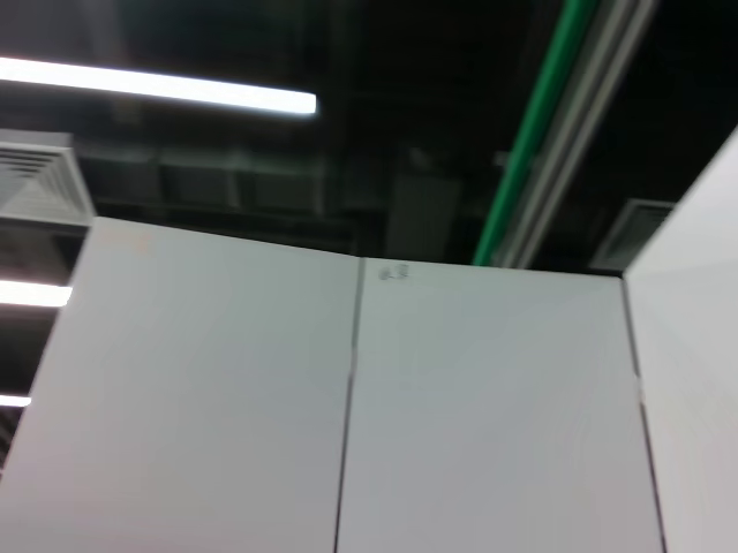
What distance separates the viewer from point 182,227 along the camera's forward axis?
3047 millimetres

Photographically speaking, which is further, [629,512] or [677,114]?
[677,114]

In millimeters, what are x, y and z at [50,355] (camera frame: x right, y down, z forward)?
(-402, 95, 868)

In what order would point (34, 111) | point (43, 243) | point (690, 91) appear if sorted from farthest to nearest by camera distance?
point (43, 243), point (34, 111), point (690, 91)

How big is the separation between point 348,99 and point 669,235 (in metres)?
1.870

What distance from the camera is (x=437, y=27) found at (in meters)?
2.442

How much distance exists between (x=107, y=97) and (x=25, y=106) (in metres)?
0.351

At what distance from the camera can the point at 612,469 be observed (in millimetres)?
871

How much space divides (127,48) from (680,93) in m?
1.956

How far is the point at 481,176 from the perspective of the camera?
2.724 metres

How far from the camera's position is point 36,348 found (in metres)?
4.327

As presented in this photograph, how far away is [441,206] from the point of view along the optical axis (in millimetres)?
2808

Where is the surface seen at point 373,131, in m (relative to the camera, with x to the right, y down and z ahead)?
(-0.014, -0.571, 2.714)

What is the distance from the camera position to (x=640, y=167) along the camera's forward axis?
8.488 ft

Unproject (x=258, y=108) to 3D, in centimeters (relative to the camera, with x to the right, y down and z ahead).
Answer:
(-42.3, -61.1, 251.9)

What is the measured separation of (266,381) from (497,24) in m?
1.913

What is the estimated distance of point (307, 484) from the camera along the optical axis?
0.827 m

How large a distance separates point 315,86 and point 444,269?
178.5 centimetres

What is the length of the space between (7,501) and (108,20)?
2.159 meters

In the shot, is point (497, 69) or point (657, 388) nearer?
point (657, 388)

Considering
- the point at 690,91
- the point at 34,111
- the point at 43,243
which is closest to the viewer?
the point at 690,91

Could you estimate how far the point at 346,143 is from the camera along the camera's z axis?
2756 millimetres

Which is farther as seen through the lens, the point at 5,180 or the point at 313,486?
the point at 5,180
